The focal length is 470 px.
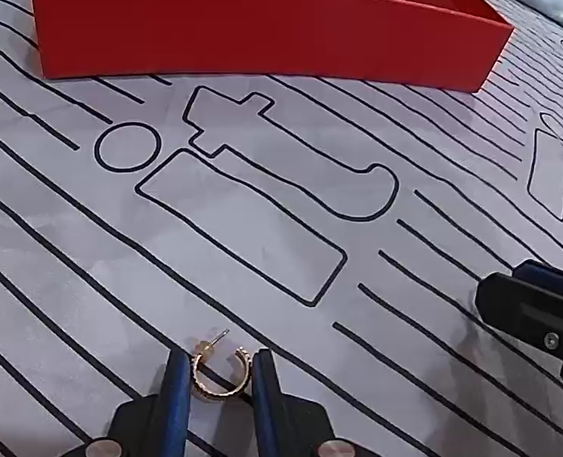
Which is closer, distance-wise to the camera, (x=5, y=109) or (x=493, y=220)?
(x=5, y=109)

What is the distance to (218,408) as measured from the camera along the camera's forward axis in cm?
12.3

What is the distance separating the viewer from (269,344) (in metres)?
0.14

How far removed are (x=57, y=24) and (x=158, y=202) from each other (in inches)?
3.43

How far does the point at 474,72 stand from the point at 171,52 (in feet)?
0.55

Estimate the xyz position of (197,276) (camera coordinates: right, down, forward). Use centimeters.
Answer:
(-2.7, 1.5, 14.6)

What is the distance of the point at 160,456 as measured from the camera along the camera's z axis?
0.08 m

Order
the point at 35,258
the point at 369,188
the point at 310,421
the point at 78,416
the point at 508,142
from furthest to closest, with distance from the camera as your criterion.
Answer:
1. the point at 508,142
2. the point at 369,188
3. the point at 35,258
4. the point at 78,416
5. the point at 310,421

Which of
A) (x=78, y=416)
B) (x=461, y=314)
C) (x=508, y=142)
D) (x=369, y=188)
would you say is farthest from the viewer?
(x=508, y=142)

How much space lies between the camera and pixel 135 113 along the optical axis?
0.590ft

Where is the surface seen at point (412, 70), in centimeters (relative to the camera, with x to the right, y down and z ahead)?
(7.1, -8.3, 23.1)

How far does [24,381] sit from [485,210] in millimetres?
194

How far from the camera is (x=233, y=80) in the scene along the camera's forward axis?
0.21m

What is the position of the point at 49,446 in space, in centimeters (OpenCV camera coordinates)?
(-6.1, 5.9, 10.3)

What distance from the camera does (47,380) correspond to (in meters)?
0.11

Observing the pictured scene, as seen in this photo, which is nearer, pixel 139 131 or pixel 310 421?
pixel 310 421

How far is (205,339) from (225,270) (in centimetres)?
2.5

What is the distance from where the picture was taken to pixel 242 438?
0.12m

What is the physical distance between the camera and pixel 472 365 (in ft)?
0.50

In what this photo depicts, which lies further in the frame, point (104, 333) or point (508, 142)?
point (508, 142)

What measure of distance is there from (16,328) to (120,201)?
57 mm

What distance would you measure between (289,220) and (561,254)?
14.0 centimetres

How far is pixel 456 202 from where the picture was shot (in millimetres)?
196
